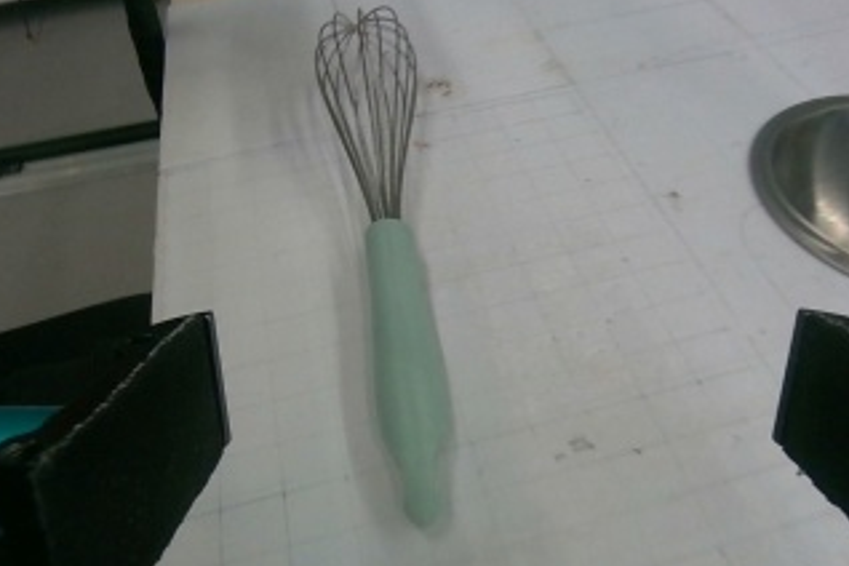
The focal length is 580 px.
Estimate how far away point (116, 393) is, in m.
0.066
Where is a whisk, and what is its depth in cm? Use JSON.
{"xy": [364, 52], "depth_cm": 38.4}
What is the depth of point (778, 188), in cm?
28.5
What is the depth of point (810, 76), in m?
0.344
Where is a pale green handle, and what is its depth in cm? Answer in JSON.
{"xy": [412, 385], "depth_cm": 21.5}
